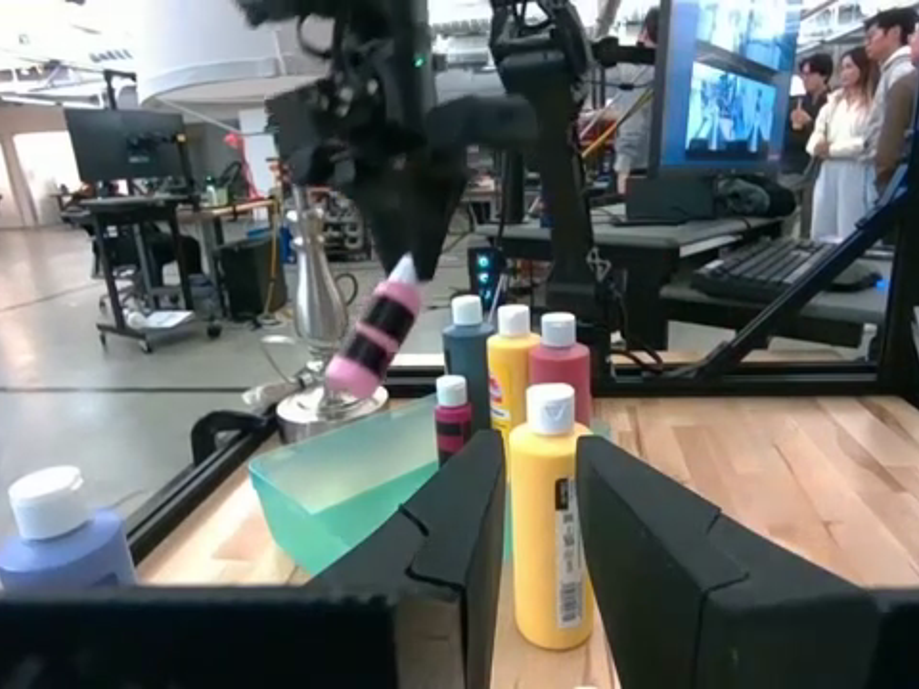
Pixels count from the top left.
Prompt: How much left-right adjustment before the fingers are lined up with the yellow bottle at pixel (552,592)? A rough figure will do.
Response: 29 millimetres to the right.

Prompt: Looking at the gripper, is the magenta bottle at pixel (558,356) off to its left or its right?
Response: Right.

Prompt: From what the wrist cam shows, up or down to be dead-on the yellow bottle at pixel (552,592)?
Response: Down.

Prompt: How far forward is the magenta bottle at pixel (558,356), measured from the fingertips along where the gripper points? A rough figure will do.
Response: About 360 millimetres.

Prompt: The yellow bottle at pixel (552,592) — depth? A rough figure will do.
Response: About 367 millimetres.

